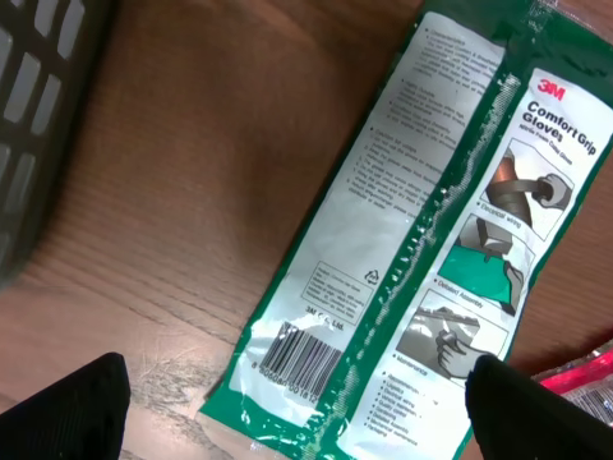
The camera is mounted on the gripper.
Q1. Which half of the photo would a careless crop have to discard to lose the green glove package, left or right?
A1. right

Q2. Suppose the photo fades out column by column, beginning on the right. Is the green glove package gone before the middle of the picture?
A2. yes

